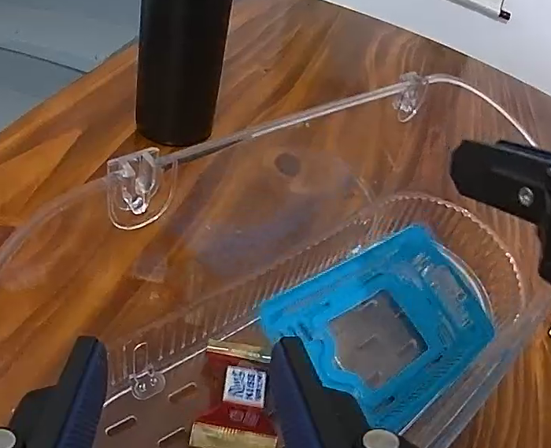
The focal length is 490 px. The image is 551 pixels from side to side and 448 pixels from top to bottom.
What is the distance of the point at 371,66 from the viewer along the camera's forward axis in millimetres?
572

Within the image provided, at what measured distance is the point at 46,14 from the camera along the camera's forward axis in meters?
1.372

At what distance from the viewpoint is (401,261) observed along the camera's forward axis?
291mm

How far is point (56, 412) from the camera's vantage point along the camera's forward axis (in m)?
0.080

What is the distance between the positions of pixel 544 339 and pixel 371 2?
1.446 metres

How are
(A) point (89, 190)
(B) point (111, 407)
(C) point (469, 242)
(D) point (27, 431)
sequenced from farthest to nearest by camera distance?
(C) point (469, 242)
(B) point (111, 407)
(A) point (89, 190)
(D) point (27, 431)

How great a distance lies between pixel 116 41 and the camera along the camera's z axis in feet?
4.248

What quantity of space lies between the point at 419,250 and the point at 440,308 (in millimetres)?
38

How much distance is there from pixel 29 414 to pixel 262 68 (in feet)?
1.536

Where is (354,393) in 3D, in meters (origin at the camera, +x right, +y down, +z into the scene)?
(0.043, 0.086, 0.238)

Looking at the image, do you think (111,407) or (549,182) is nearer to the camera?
(549,182)

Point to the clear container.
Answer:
(9, 301)

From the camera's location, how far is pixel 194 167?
16.6 centimetres

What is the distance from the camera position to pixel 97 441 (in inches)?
7.76

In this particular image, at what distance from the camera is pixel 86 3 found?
4.402 feet

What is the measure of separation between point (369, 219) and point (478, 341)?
103 mm

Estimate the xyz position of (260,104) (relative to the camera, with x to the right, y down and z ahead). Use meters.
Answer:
(-0.013, -0.111, 0.443)

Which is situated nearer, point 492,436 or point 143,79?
point 492,436
